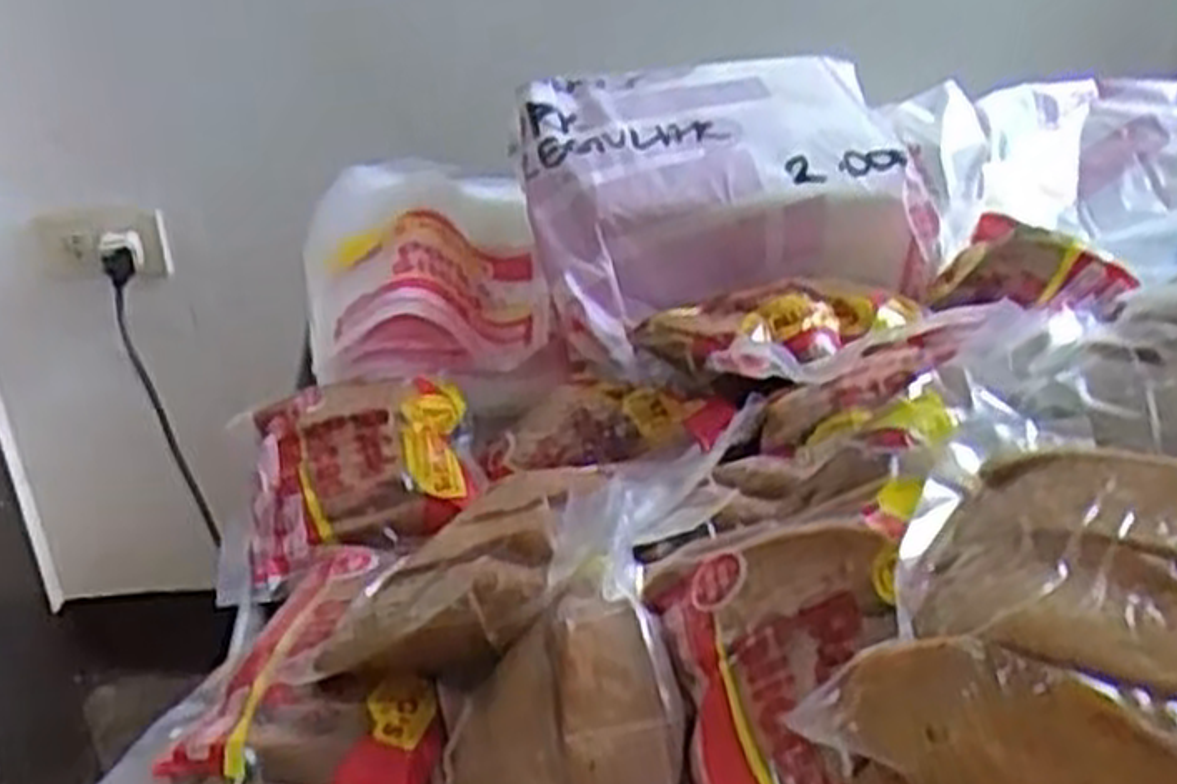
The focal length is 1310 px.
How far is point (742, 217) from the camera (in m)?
0.714
